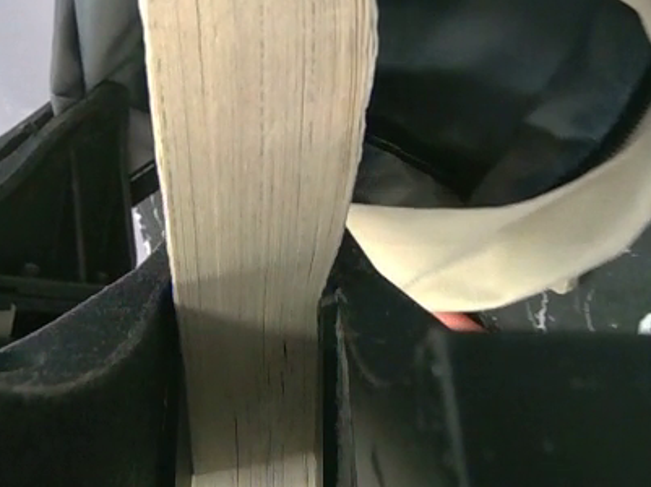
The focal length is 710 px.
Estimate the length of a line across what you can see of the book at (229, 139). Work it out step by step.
Actual span ≈ 2.4 cm
Opposite edges: (156, 143), (362, 133)
Span in pixels = sqrt((362 - 156)^2 + (143 - 133)^2) = 206 px
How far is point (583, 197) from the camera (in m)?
0.227
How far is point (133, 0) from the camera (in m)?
0.252
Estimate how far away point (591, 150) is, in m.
0.231
